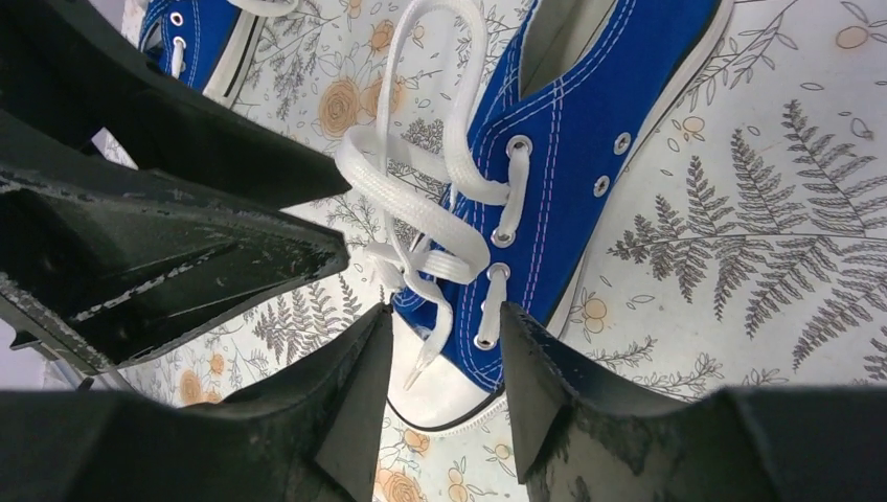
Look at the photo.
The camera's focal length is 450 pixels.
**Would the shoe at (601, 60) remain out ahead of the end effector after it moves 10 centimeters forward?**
Nope

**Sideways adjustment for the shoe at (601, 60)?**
Right by 5.2 centimeters

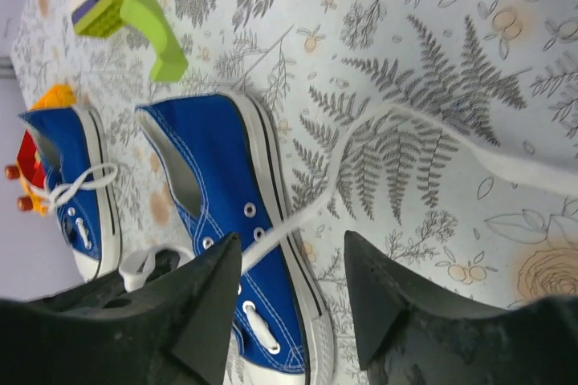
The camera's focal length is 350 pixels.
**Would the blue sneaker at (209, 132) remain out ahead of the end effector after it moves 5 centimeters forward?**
Yep

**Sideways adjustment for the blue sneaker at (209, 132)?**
Left by 5.3 centimeters

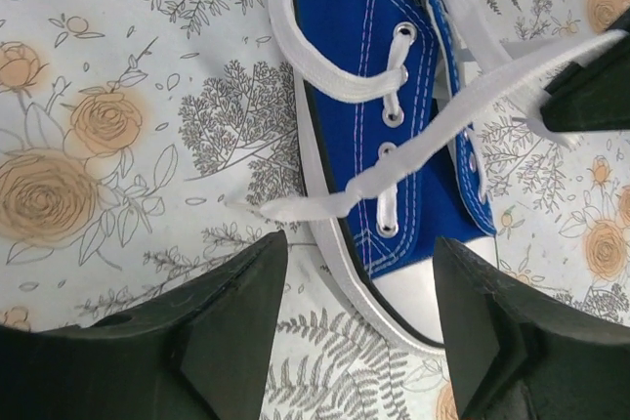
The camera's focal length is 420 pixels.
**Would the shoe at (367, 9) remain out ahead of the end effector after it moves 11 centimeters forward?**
Nope

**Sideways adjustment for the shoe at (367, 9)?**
Right by 0.3 centimeters

